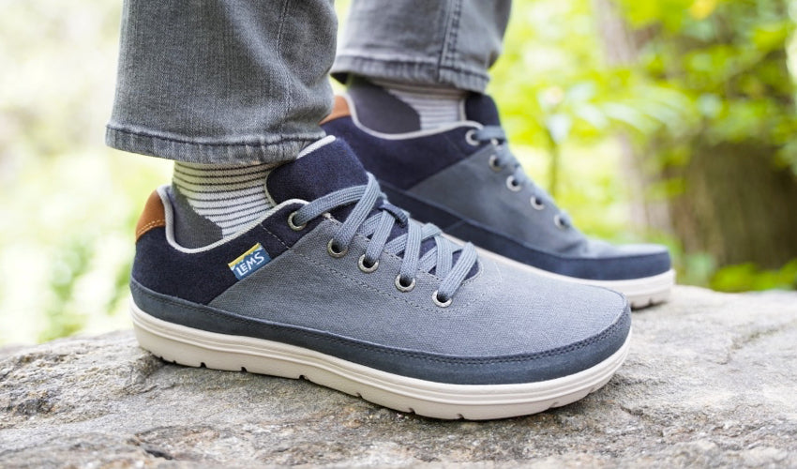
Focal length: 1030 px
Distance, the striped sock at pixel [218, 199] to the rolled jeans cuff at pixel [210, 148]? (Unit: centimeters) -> Around 4.8cm, point to point.
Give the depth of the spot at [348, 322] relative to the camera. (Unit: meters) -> Somewhere near 0.606m.
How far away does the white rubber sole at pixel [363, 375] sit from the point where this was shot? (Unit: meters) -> Somewhere near 0.603m.
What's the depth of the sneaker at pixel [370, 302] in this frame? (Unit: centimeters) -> 60.8cm or so.
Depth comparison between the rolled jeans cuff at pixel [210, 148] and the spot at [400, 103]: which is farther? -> The spot at [400, 103] is the more distant one.
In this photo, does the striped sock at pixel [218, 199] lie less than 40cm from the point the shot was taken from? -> nope
